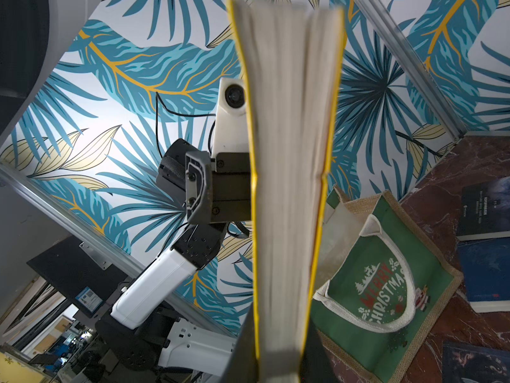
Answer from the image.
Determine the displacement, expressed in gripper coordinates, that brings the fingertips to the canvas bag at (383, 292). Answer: The gripper should go 18.2 cm to the right, 22.7 cm down and 19.6 cm forward.
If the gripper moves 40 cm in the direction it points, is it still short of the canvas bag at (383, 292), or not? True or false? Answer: false
